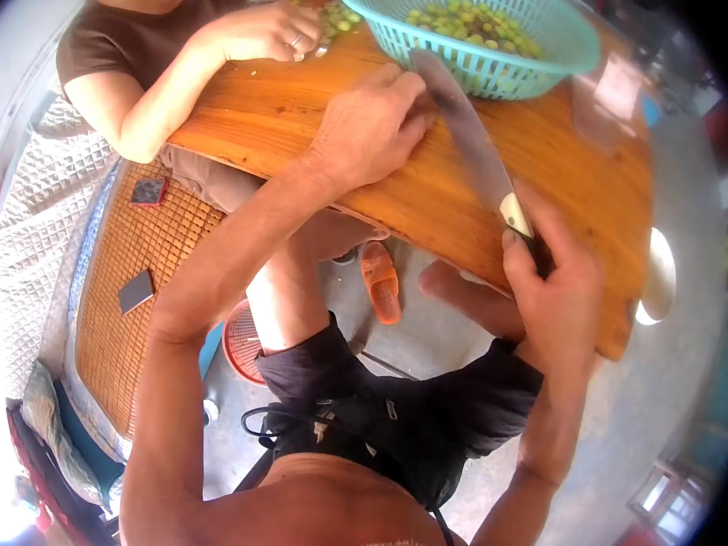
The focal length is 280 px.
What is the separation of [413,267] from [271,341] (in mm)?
583

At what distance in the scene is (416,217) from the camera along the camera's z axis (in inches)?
9.66

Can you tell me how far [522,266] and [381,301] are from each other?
716mm

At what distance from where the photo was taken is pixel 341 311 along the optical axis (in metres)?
0.926

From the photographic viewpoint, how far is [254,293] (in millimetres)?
361

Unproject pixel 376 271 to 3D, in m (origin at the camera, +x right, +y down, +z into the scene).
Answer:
(0.040, -0.004, 0.865)

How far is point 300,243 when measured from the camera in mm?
379

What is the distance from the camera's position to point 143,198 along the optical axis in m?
0.892

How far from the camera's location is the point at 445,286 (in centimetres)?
59.2

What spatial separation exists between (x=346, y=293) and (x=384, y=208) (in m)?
0.694

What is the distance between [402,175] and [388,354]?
72.9cm

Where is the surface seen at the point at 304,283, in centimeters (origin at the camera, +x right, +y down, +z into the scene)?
(-8.2, 1.4, 38.5)

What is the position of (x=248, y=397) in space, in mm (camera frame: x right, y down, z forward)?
(-437, 482, 932)

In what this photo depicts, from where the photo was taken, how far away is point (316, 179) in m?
0.213

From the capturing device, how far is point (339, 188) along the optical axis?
222 millimetres

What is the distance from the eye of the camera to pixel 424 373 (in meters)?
0.868
